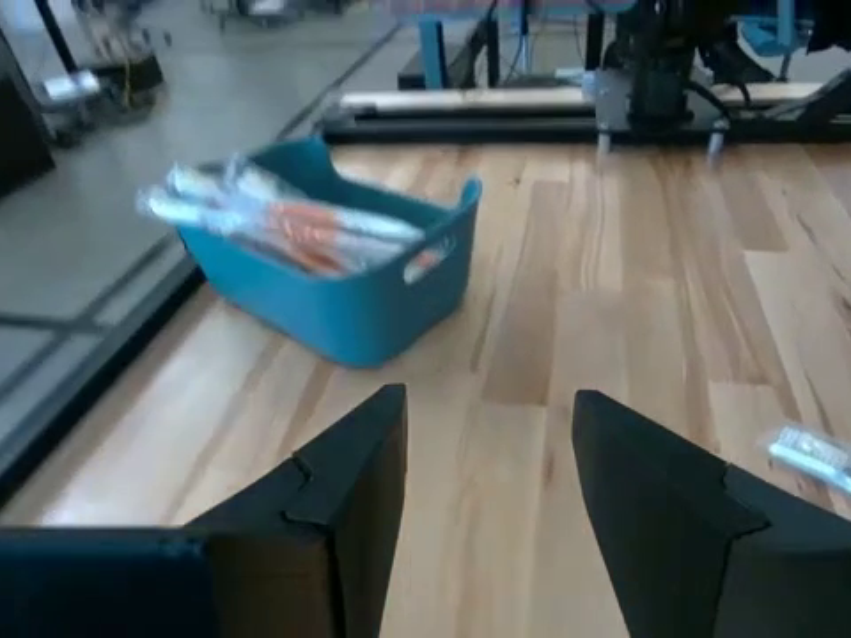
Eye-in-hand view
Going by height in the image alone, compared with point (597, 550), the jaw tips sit higher.
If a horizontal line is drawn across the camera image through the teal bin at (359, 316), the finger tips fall below it.
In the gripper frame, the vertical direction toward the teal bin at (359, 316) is down.
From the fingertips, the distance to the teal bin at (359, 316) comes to 22.5 cm.
